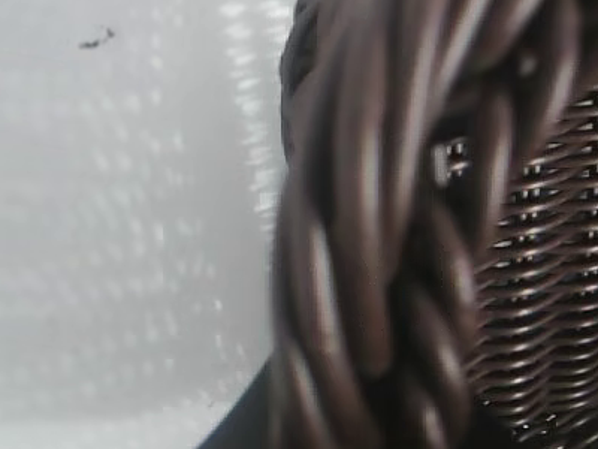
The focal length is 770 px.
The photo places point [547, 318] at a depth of 0.217 metres.
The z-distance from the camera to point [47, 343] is 0.202 metres.
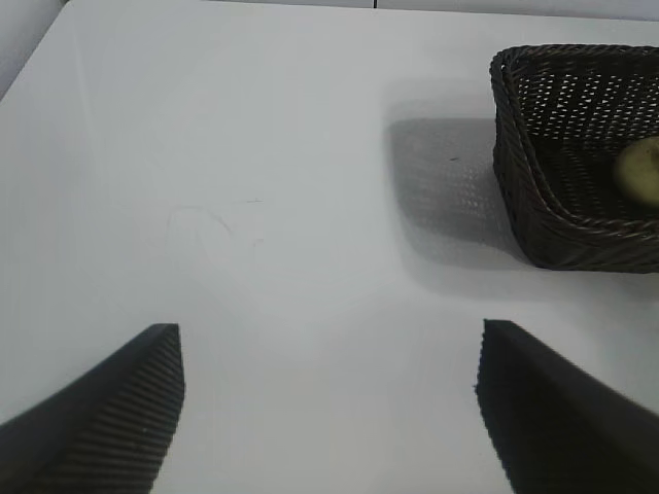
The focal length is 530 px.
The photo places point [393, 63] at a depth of 0.596 metres.
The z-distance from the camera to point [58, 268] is 0.402 metres.
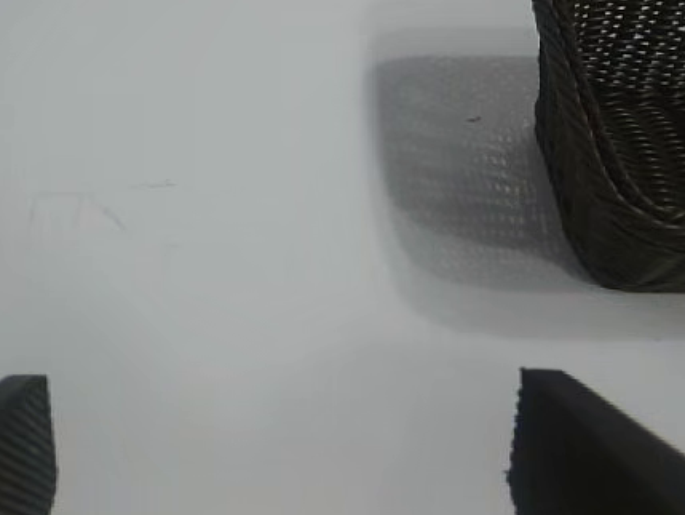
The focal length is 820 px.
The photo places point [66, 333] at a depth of 0.387 metres.
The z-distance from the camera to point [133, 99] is 0.488 metres.
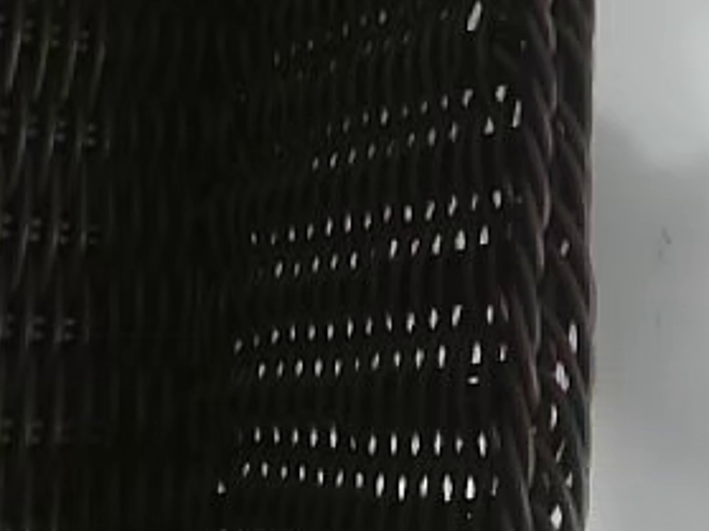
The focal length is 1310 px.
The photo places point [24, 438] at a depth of 0.289 metres.
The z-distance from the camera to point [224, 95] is 0.321 metres.
